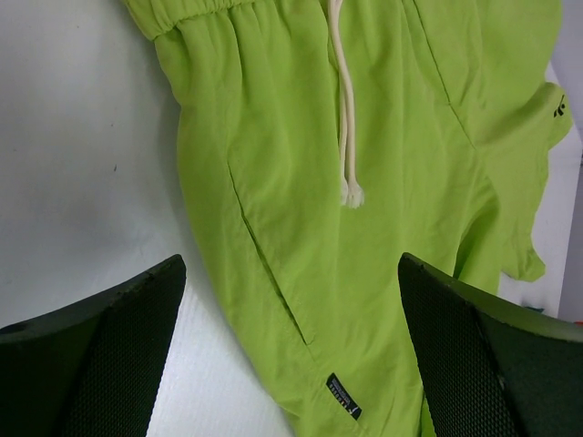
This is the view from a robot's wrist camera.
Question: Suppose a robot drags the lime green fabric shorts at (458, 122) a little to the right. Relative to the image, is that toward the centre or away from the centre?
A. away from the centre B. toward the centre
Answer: A

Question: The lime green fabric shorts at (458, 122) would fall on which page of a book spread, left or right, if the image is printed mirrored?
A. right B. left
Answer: B

